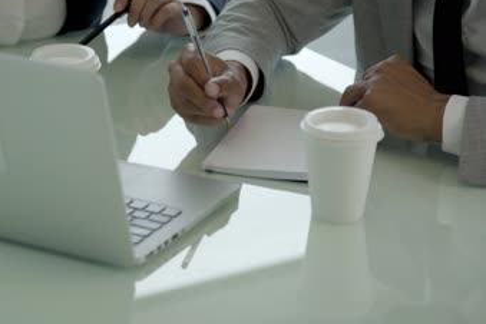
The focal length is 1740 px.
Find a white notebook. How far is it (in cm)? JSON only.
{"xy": [263, 145], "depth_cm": 198.5}
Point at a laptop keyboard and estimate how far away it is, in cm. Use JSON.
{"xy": [146, 218], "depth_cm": 179.4}
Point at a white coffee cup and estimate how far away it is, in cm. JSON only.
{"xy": [340, 161], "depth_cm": 175.8}
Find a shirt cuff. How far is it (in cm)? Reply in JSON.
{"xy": [453, 124], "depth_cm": 192.9}
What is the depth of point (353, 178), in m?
1.771
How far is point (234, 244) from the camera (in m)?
1.776
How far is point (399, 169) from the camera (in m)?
1.941
